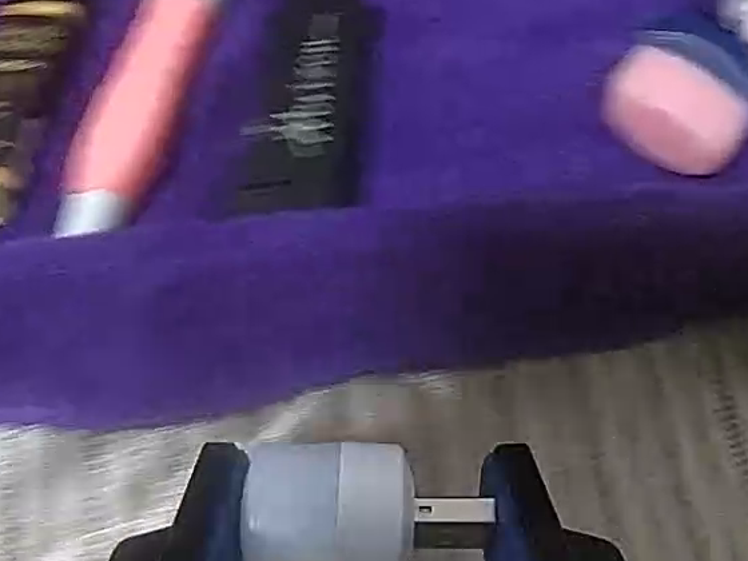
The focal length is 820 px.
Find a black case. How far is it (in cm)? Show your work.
Position in the image: (305, 100)
Opposite edges: (256, 94), (367, 110)
Apparent size = √((367 − 256)² + (110 − 94)²) = 112 px
Physical size ≈ 2.5 cm
Distance = focal length × physical size / apparent size = 820 × 2.5 / 112 = 18.3 cm
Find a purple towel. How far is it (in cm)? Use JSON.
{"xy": [445, 254], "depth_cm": 13.1}
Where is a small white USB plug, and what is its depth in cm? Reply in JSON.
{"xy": [331, 524], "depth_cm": 10.4}
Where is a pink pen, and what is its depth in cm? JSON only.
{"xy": [144, 100], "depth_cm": 17.1}
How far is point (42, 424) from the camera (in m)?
0.143
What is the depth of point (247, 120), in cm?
18.1
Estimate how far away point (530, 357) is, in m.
0.160
